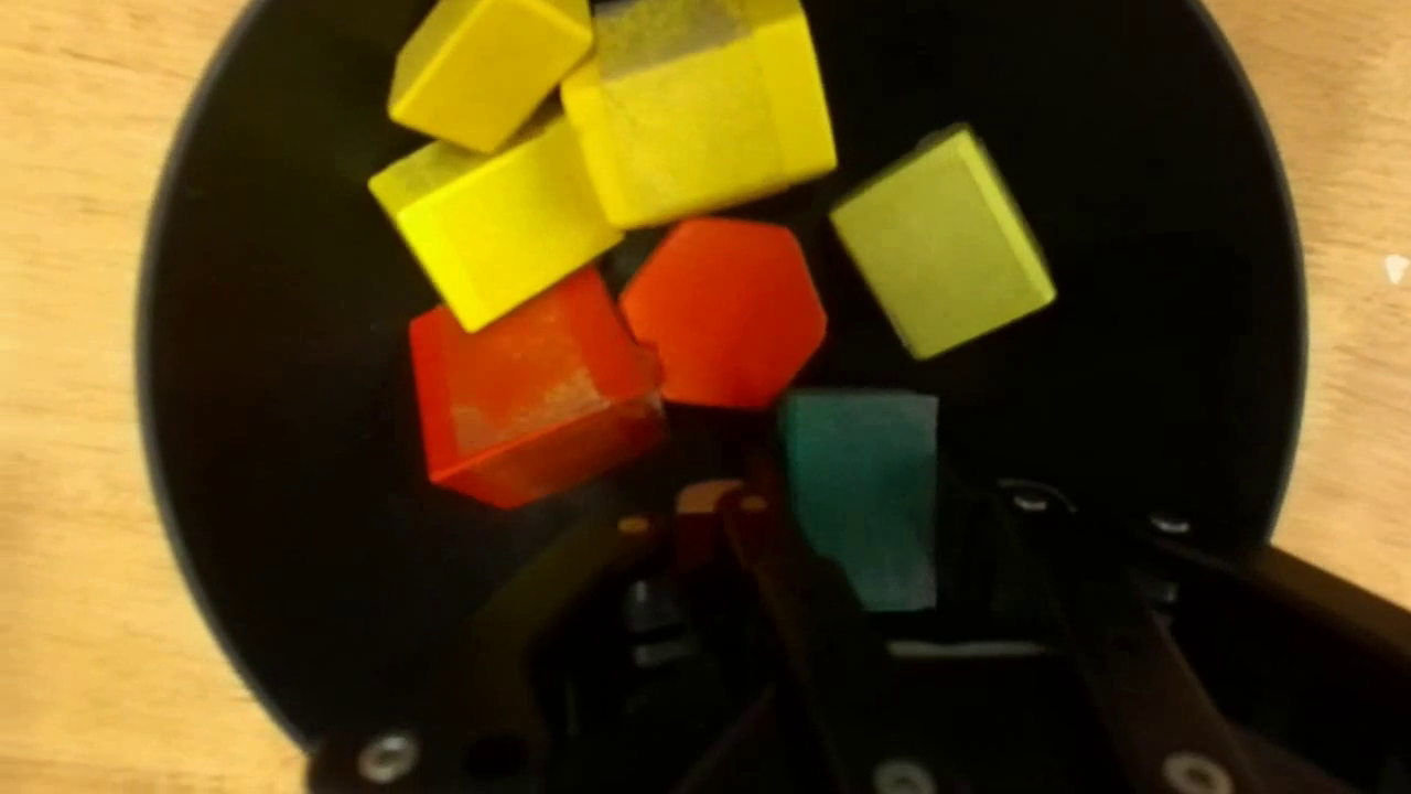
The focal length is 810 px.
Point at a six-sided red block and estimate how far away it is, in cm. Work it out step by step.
Location: (728, 314)
Edge pixels: (689, 221), (760, 407)
Span in pixels = √((760 - 689)² + (407 - 221)²) = 199 px
Real span ≈ 3.5 cm
Depth = focal length · real span / span in pixels = 810 · 3.5 / 199 = 14.2 cm
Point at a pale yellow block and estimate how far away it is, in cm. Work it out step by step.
Location: (944, 243)
Edge pixels: (894, 164), (993, 329)
Span in pixels = √((993 - 894)² + (329 - 164)²) = 192 px
Real span ≈ 3.4 cm
Depth = focal length · real span / span in pixels = 810 · 3.4 / 192 = 14.3 cm
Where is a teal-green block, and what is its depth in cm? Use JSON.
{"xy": [865, 469], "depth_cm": 14.5}
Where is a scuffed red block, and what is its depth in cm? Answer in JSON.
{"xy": [518, 381], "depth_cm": 13.8}
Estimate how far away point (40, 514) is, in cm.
17.9
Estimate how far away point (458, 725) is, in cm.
8.2
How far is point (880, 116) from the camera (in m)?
0.163
